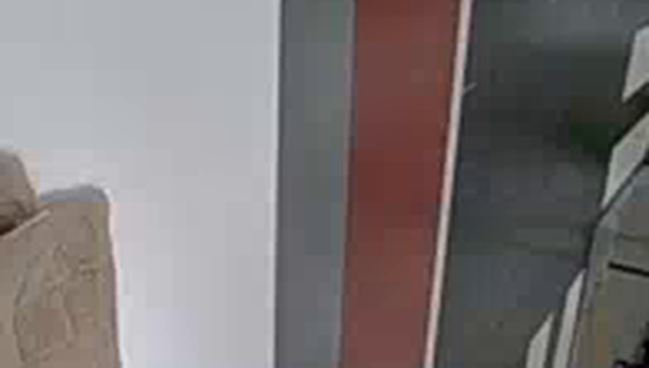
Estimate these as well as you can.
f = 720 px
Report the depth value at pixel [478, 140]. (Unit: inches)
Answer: 134.5 inches.
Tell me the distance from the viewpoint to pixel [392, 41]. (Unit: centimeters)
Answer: 244.3 centimeters.
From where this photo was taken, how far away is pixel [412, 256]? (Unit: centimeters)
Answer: 300.4 centimeters.
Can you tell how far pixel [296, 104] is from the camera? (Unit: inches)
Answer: 78.7 inches.
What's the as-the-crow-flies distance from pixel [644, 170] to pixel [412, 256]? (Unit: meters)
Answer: 5.814 meters.
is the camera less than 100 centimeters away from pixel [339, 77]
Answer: No.
